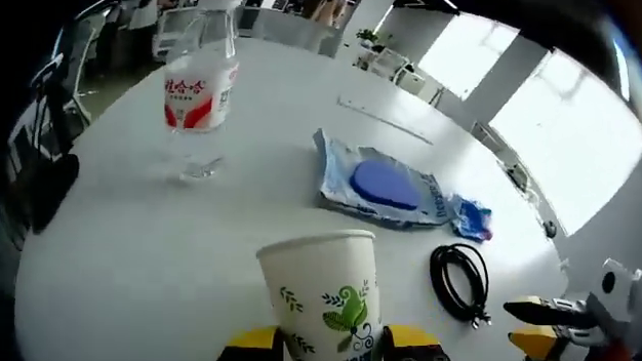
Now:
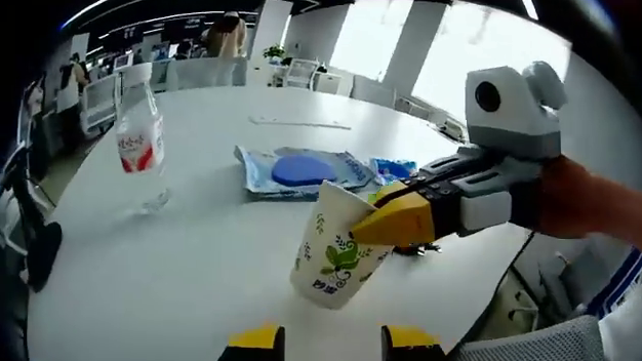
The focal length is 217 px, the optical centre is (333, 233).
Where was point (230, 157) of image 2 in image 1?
[308, 139]
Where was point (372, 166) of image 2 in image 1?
[455, 204]
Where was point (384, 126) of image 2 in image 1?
[461, 152]
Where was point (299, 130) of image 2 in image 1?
[384, 129]
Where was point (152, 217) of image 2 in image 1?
[191, 185]
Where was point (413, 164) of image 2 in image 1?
[488, 212]
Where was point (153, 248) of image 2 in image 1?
[182, 231]
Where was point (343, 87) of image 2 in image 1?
[425, 92]
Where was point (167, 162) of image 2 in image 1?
[231, 121]
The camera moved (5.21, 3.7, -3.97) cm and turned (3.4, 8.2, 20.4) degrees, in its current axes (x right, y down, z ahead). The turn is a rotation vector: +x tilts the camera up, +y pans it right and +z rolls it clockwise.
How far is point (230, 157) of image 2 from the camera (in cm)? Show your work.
Same point in image 1: (308, 139)
Lens distortion: too large to triangulate
Depth by eye: about 31.7 cm
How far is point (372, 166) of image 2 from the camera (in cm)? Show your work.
Same point in image 1: (455, 204)
Lens distortion: too large to triangulate
Depth by eye: about 37.2 cm
